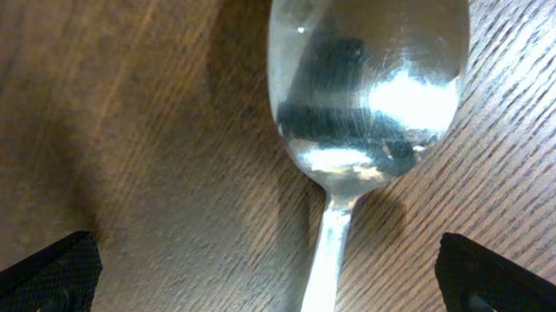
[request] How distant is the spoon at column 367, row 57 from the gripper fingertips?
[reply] 57 mm
